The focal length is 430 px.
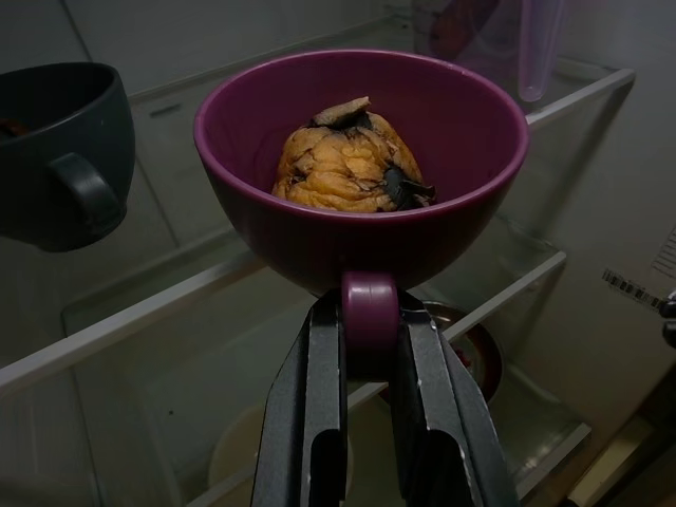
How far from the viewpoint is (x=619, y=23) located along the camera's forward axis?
0.970ft

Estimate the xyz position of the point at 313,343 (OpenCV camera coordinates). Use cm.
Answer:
(-0.5, 1.7, 8.1)

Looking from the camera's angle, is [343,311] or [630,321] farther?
[630,321]

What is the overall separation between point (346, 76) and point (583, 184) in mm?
270

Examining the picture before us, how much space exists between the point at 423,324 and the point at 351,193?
0.256 feet

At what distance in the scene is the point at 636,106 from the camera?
310 mm

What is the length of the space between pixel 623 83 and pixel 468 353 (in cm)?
32.9

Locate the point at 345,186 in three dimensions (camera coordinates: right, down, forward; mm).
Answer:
(2, -24, 157)

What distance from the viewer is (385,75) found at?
191mm

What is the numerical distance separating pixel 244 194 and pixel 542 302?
43.7cm

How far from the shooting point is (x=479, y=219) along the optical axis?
0.383 feet

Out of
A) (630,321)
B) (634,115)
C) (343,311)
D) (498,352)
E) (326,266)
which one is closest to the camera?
(343,311)

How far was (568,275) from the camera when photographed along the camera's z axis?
41.8 centimetres

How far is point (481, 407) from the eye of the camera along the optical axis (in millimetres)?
72

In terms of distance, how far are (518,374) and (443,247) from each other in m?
0.496

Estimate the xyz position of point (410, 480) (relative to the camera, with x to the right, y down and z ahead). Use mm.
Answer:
(12, 39, 74)

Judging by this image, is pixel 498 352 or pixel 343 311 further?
pixel 498 352

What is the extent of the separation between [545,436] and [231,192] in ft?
1.734

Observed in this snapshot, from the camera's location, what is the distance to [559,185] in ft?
1.264

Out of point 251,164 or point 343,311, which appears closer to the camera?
point 343,311

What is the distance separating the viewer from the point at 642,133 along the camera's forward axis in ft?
1.036

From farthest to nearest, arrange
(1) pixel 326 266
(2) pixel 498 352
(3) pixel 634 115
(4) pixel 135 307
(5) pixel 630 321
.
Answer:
(2) pixel 498 352, (5) pixel 630 321, (3) pixel 634 115, (4) pixel 135 307, (1) pixel 326 266

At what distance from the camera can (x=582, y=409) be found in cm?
49.3
